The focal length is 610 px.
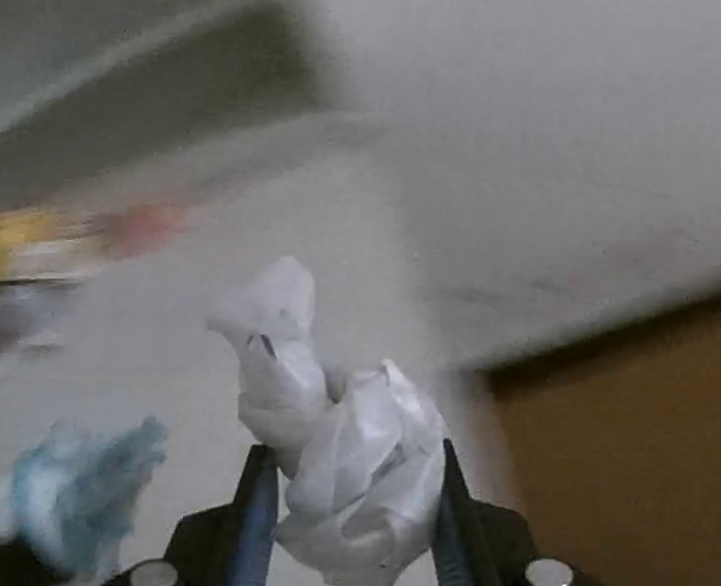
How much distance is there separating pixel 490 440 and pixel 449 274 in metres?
0.31

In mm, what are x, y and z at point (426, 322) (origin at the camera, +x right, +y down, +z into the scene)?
(32, 15, 292)

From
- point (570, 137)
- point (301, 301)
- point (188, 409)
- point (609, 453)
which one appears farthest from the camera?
point (609, 453)

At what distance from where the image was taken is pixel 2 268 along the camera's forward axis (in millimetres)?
418

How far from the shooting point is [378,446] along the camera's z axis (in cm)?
11.0

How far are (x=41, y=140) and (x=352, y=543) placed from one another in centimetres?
63.9

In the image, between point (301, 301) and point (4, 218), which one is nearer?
point (301, 301)

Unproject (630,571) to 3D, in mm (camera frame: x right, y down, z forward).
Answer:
(377, 380, 703)

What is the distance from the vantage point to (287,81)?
598mm

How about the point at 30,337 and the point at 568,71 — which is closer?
the point at 30,337

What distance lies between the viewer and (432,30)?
1.942ft

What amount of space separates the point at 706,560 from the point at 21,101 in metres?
1.03

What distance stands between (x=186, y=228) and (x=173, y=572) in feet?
1.30

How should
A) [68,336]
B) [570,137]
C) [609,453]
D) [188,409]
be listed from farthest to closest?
[609,453] > [570,137] > [68,336] > [188,409]

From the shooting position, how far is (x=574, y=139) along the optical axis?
0.69 metres

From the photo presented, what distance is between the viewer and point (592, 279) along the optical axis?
0.84 m

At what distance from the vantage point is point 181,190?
0.51 metres

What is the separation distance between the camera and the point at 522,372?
1.02 m

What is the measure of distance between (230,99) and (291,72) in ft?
0.23

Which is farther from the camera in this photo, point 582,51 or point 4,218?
point 582,51

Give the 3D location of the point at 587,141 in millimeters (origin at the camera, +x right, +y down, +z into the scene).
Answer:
(284, -192, 697)

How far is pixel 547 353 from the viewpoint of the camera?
3.348ft

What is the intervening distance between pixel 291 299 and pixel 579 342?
3.196 ft
